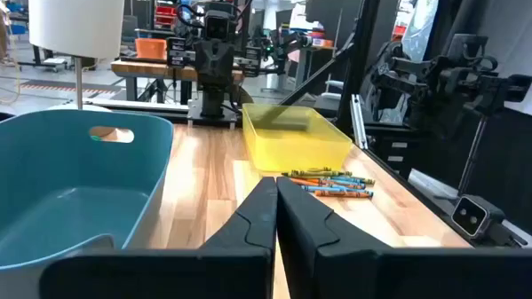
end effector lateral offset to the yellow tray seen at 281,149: right by 1.7 inches
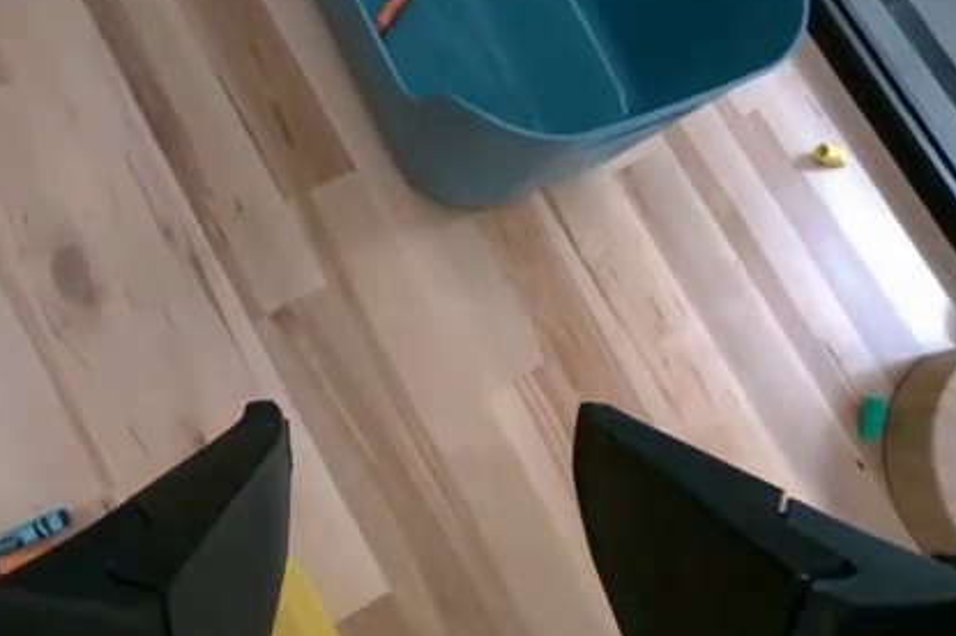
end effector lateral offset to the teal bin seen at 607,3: right by 5.0 inches
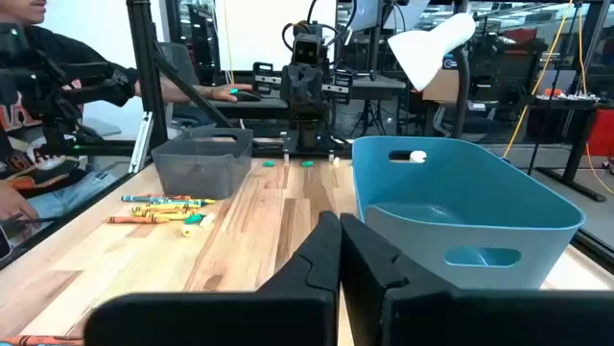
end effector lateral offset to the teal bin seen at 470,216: right by 8.6 inches
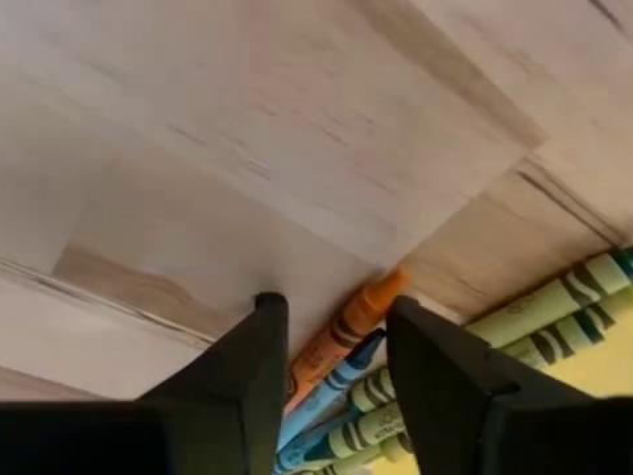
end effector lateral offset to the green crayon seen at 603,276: right by 2.3 inches
